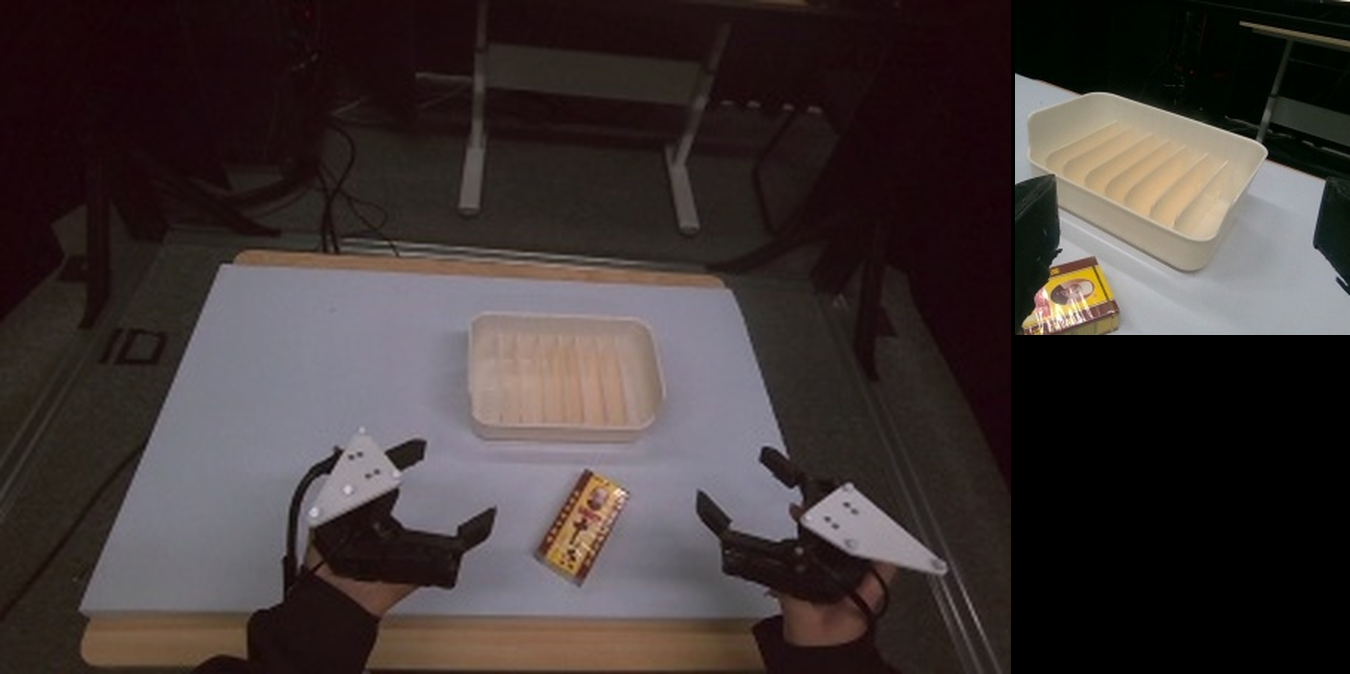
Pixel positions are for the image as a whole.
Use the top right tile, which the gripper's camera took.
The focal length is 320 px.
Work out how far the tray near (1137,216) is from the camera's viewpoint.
That's 28.9 cm.

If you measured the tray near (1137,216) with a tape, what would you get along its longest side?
Estimated 24.6 cm.

